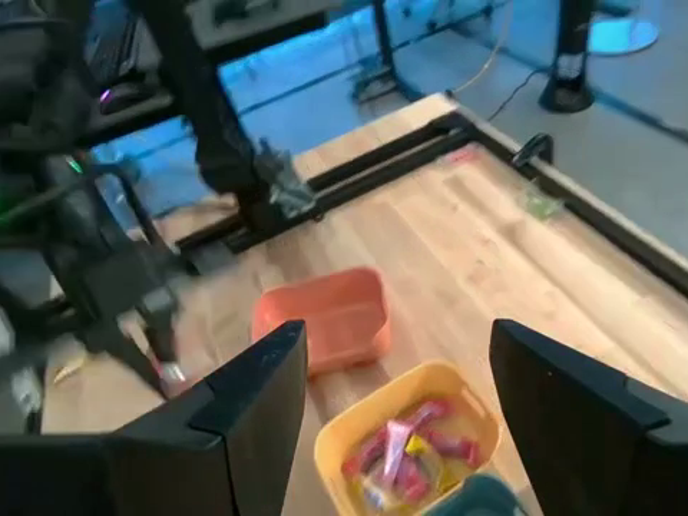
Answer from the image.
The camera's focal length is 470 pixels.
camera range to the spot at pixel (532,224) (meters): 0.62
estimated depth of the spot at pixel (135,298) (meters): 0.35
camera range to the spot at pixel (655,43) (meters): 2.56
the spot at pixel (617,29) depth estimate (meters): 2.73
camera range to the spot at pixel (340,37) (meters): 3.36
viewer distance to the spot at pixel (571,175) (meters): 2.01
